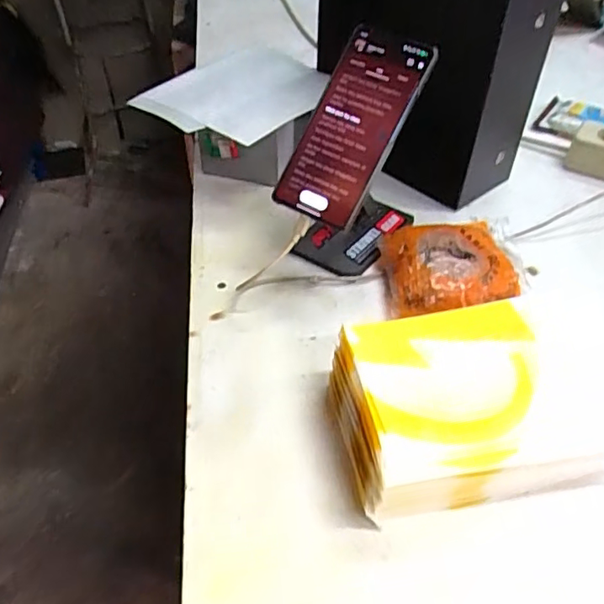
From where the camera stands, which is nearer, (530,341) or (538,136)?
(530,341)

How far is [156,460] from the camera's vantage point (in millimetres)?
1137

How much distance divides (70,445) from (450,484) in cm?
104.7

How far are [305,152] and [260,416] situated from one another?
222 millimetres

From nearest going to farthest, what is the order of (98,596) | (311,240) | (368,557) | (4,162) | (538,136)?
(368,557)
(311,240)
(538,136)
(98,596)
(4,162)

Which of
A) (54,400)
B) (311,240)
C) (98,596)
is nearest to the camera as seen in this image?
(311,240)

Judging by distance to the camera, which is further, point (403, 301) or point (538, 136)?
point (538, 136)

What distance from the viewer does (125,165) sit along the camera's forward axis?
5.990 ft

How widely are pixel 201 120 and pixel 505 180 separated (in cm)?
34.2

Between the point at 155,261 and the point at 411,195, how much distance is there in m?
1.145

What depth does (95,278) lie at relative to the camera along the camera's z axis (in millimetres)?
1638

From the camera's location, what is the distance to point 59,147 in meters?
1.977

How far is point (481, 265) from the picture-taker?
1.656 feet

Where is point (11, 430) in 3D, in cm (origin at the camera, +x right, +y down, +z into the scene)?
(-63.1, 27.9, 123.7)

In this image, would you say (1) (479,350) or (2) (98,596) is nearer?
(1) (479,350)

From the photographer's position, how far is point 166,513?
105.6 cm

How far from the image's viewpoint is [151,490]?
1089 millimetres

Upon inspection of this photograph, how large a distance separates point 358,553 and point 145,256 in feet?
4.657

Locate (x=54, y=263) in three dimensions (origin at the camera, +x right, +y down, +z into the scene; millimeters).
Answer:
(-728, -112, 1673)

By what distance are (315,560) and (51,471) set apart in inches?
38.32

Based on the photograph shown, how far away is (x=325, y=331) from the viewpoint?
48.6 centimetres

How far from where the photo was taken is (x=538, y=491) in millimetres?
384

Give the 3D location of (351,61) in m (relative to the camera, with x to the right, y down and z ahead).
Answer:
(0.040, -0.197, 0.466)
